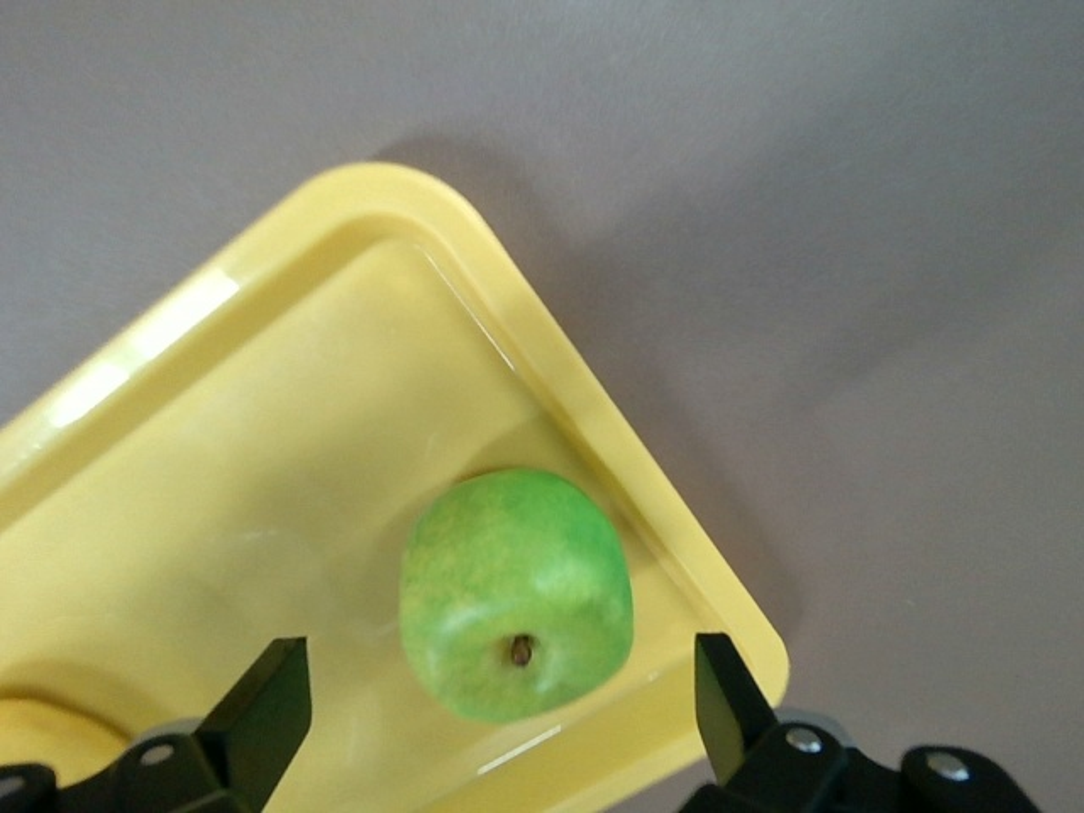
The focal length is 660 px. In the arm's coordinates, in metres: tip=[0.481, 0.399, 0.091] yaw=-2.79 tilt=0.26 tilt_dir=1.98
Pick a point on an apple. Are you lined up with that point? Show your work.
Apple: pixel (517, 593)
Spot straight below the gripper: (505, 579)
Gap right in the image ~ 0.004 m
Gap up in the image ~ -0.004 m
Image right, in the arm's axes = (cos(yaw), sin(yaw)) = (cos(-2.79), sin(-2.79)) = (-0.939, -0.344)
Image up, in the arm's axes = (-sin(yaw), cos(yaw)) = (0.344, -0.939)
Move = gap right * image right + gap up * image up = 0.004 * (-0.939, -0.344) + (-0.004) * (0.344, -0.939) = (-0.005, 0.002) m
Target = tip + move = (0.481, 0.399) + (-0.005, 0.002) = (0.476, 0.401) m
Length of the move = sqrt((-0.005)**2 + 0.002**2) = 0.005 m
Lined up (within 0.02 m)? 0.005 < 0.02, so yes
